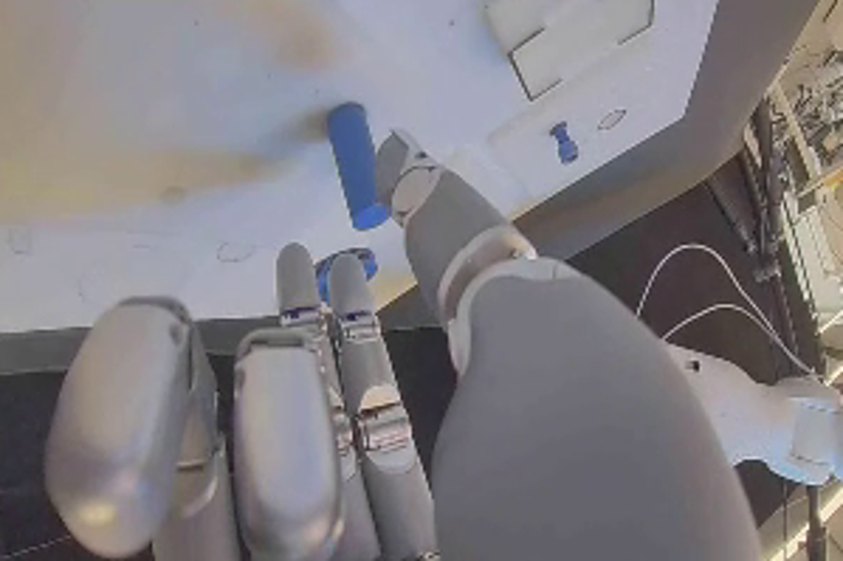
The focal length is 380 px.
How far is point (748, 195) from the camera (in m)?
0.648
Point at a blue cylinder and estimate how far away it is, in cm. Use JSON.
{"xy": [351, 131], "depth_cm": 13.5}
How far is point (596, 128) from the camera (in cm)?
25.8
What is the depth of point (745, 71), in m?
0.264
